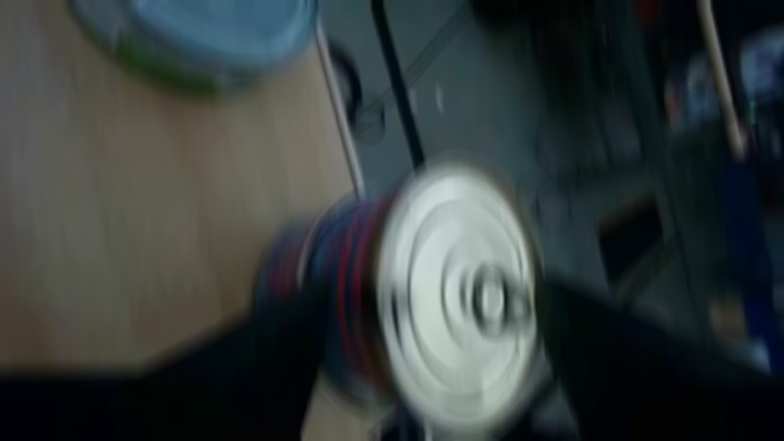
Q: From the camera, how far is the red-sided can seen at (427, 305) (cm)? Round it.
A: 11 centimetres
